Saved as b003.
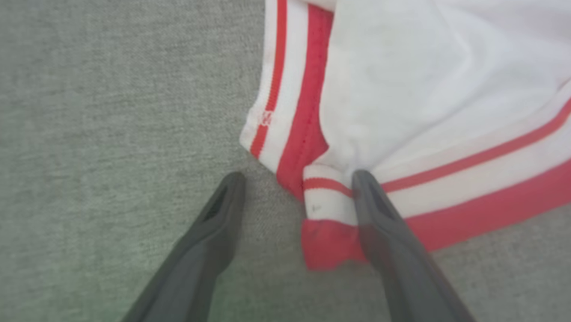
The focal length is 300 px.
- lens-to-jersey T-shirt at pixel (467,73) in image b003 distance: 0.094 metres
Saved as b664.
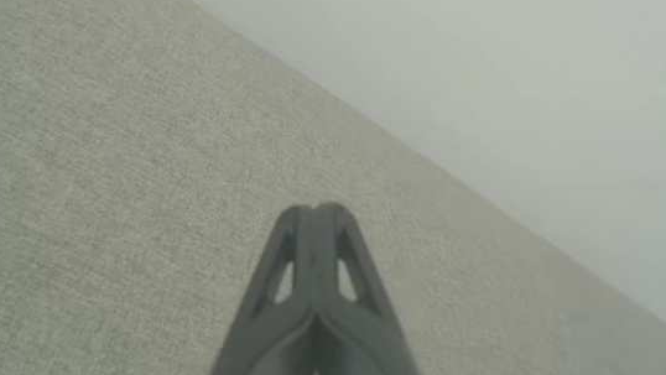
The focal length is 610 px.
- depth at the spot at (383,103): 0.645 metres
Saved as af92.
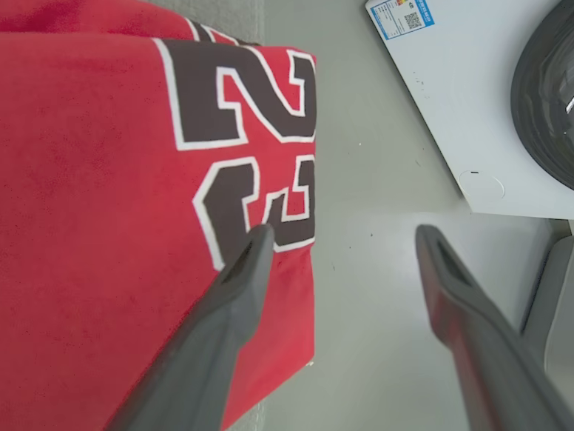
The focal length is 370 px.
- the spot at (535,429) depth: 0.049 metres
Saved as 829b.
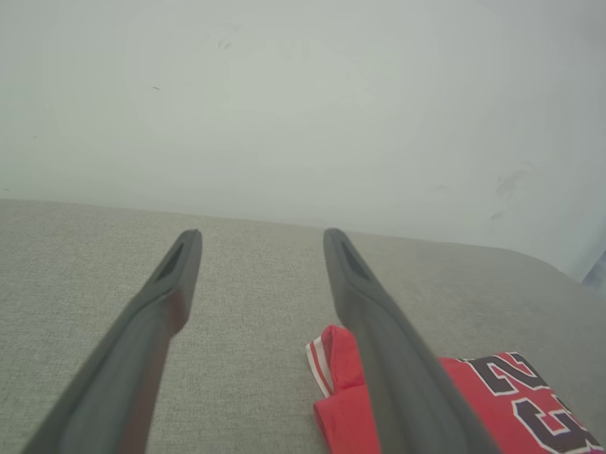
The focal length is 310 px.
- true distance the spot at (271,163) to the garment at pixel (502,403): 0.506 metres
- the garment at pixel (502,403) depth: 0.243 metres
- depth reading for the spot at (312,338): 0.287 metres
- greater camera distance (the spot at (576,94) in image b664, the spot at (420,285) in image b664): the spot at (576,94) in image b664
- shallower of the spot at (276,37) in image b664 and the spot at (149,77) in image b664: the spot at (149,77) in image b664
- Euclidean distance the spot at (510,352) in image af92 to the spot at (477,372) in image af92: 0.007 metres
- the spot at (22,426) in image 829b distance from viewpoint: 0.165 metres
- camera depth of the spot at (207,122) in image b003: 0.103 metres
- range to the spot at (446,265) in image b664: 0.362 metres
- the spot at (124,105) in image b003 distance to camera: 0.105 metres
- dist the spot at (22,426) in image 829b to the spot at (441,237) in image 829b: 0.849 metres
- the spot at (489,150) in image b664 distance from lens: 0.687 metres
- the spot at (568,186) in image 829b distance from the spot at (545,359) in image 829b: 0.719 metres
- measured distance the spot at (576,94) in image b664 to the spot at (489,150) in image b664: 0.109 metres
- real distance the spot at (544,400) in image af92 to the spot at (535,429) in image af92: 0.005 metres
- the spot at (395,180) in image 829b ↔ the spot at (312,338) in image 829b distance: 0.515 metres
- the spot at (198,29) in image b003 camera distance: 0.110 metres
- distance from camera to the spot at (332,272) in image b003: 0.095 metres
